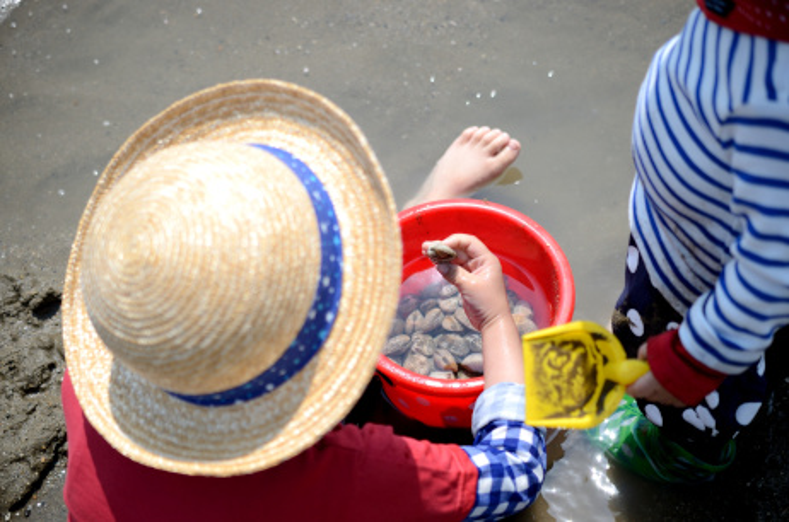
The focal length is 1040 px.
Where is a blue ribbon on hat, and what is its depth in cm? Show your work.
Location: (320, 301)
Edge pixels: (265, 393), (320, 181)
Size in pixels = sqrt((320 - 265)^2 + (393 - 181)^2) = 219 px
Real size: about 17.5 cm
Depth = focal length * real size / size in pixels = 1040 * 17.5 / 219 = 83.1 cm
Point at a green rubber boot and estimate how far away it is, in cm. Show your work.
Location: (653, 449)
Edge pixels: (586, 430), (714, 475)
Size in pixels = sqrt((714 - 586)^2 + (475 - 430)^2) = 136 px
Real size: about 14.7 cm
Depth = focal length * real size / size in pixels = 1040 * 14.7 / 136 = 112.4 cm
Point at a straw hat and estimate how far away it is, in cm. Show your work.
Location: (231, 282)
Edge pixels: (163, 466), (299, 87)
Size in pixels = sqrt((299 - 163)^2 + (466 - 87)^2) = 403 px
Real size: about 32.2 cm
Depth = focal length * real size / size in pixels = 1040 * 32.2 / 403 = 83.1 cm
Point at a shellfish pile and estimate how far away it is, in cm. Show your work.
Location: (443, 333)
Edge pixels: (386, 343), (533, 316)
Size in pixels = sqrt((533 - 386)^2 + (343 - 316)^2) = 149 px
Real size: about 18.3 cm
Depth = focal length * real size / size in pixels = 1040 * 18.3 / 149 = 127.7 cm
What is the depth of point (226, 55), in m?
1.549
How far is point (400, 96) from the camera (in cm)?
147.6
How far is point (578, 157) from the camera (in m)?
1.389
